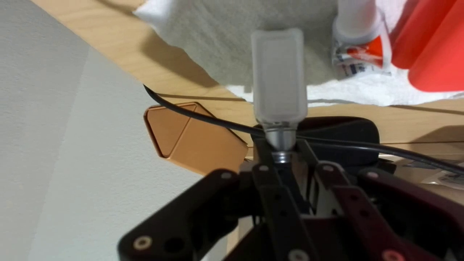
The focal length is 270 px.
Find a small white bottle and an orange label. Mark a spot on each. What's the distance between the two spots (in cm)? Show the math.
Small white bottle: at (279, 75), depth ≈ 15.9 cm
Orange label: at (375, 47), depth ≈ 14.6 cm
Difference across the image ≈ 5.2 cm
Depth difference = 15.9 − 14.6 = 1.3 cm
Straight-line distance = √(difference across the image² + depth difference²) = √(5.2² + 1.3²) = 5.4 cm
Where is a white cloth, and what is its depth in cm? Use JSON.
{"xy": [224, 47], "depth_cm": 18.6}
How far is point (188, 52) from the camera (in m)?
0.194
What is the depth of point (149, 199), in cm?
82.1
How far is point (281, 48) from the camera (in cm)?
15.8
